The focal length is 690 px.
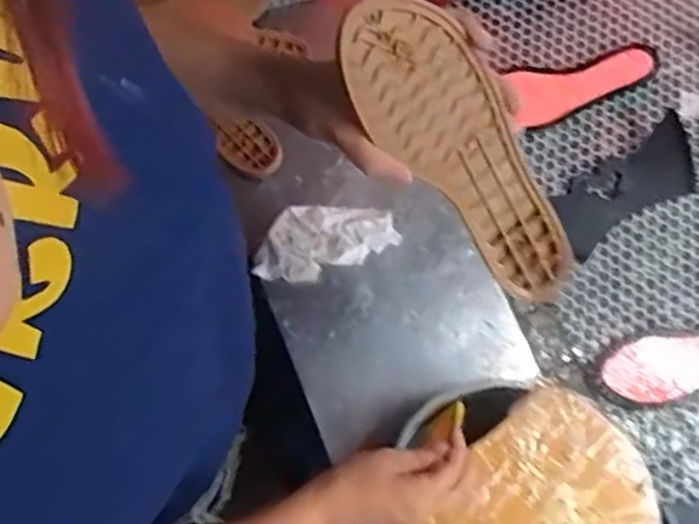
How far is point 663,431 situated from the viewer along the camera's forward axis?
726 millimetres

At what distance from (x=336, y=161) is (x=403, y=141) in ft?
1.069

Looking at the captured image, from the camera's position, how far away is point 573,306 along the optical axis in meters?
0.746

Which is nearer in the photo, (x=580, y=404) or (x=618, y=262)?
(x=580, y=404)

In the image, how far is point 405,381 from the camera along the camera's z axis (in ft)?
2.284

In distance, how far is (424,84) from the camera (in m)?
0.422

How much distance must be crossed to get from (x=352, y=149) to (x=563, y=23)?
52.8 cm

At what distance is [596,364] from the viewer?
72.9 centimetres

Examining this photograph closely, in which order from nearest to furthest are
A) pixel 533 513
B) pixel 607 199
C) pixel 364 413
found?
pixel 533 513 → pixel 364 413 → pixel 607 199

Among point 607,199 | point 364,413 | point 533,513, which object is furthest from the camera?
point 607,199

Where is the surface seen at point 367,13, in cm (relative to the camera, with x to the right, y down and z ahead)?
(1.0, -14.2, 39.3)

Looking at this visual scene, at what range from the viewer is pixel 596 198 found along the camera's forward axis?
0.777m

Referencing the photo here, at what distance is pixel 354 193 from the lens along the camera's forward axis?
0.754 m

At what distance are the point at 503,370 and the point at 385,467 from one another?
209 millimetres

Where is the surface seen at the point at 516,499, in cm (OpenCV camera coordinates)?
(15.3, 21.7, 62.9)

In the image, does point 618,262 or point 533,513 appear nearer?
point 533,513

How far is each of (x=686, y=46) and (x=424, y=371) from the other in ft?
1.685

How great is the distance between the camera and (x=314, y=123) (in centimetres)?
42.9

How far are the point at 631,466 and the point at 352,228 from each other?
35.7cm

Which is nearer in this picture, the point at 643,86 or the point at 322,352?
the point at 322,352

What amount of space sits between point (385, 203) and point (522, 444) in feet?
0.943

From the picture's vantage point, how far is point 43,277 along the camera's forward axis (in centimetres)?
26.8

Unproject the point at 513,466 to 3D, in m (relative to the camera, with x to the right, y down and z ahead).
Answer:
(0.151, 0.188, 0.631)
